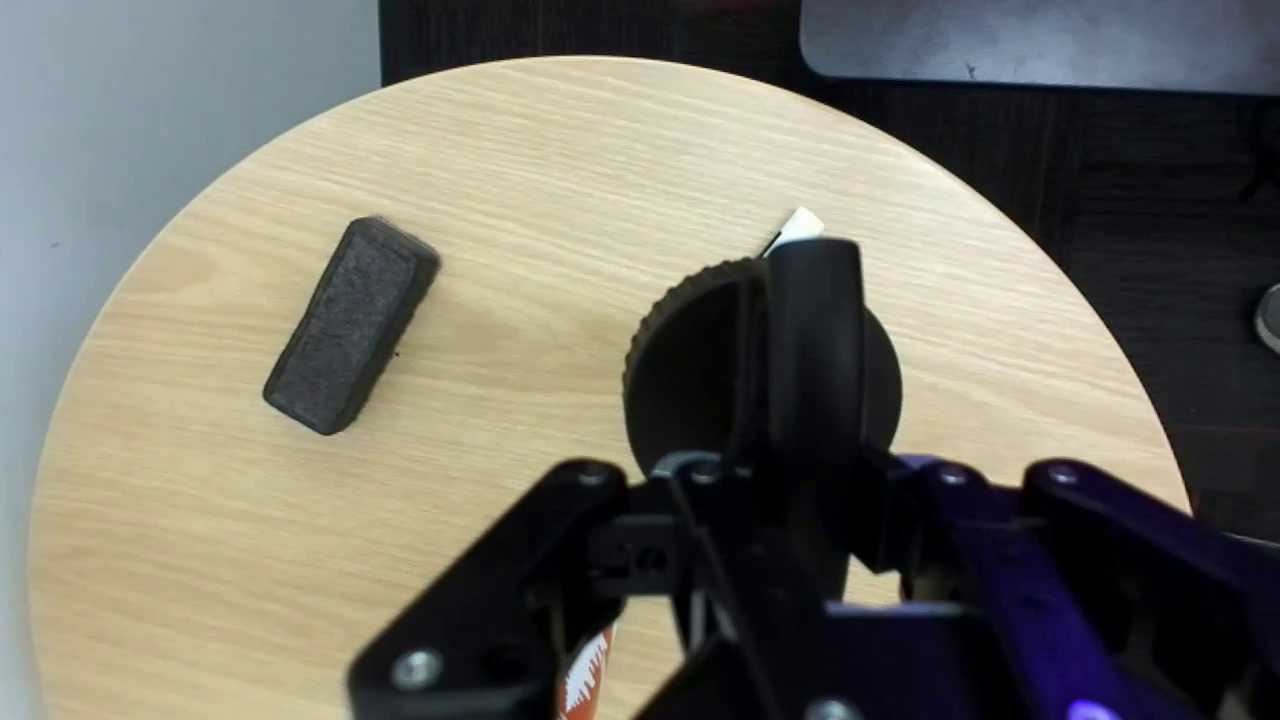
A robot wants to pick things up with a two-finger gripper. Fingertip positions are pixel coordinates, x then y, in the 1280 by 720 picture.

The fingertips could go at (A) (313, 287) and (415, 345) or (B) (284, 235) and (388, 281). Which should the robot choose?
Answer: A

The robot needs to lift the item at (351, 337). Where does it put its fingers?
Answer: [[302, 286], [417, 362]]

